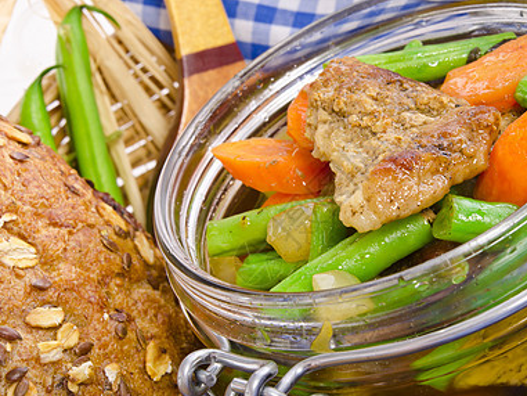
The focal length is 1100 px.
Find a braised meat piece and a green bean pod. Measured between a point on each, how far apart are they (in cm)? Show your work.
Braised meat piece: pixel (393, 140), depth ≈ 23.6 cm
Green bean pod: pixel (83, 104), depth ≈ 35.5 cm
Difference across the image ≈ 9.3 cm
Depth difference = 35.5 - 23.6 = 11.9 cm
Straight-line distance = √(difference across the image² + depth difference²) = √(9.3² + 11.9²) = 15.1 cm
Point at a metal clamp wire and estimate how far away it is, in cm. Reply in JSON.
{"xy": [194, 370], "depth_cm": 22.8}
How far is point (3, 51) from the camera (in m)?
0.391
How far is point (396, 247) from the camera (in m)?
0.230
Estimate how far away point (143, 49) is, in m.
0.386
